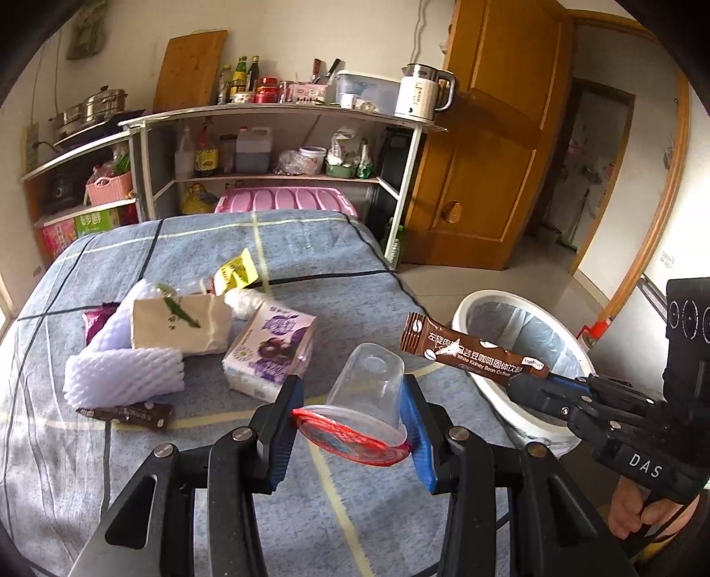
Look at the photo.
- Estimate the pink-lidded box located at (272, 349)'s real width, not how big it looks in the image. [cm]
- 5.7 cm
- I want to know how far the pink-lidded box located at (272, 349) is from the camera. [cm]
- 19.4 cm
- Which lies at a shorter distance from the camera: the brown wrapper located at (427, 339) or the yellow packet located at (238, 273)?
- The brown wrapper
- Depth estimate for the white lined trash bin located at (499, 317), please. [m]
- 0.380 m
